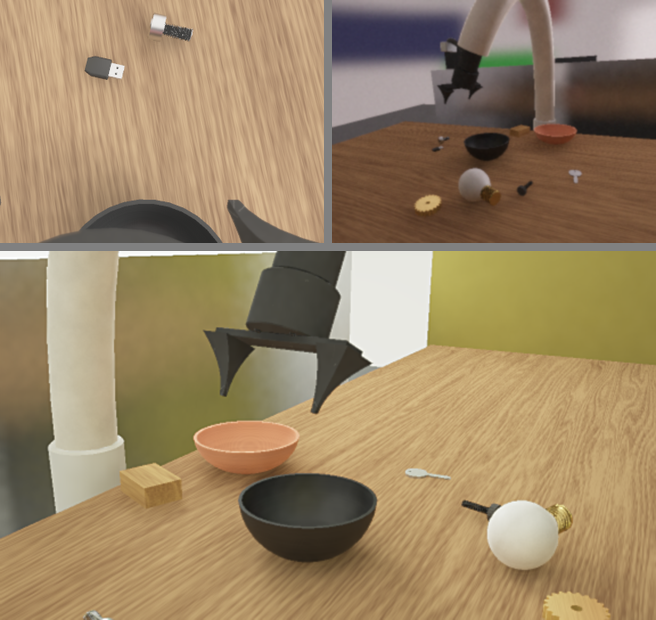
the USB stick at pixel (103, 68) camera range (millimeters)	276
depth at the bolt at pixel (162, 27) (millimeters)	270
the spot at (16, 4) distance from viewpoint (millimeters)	280
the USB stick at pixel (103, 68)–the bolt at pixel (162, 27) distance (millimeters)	60
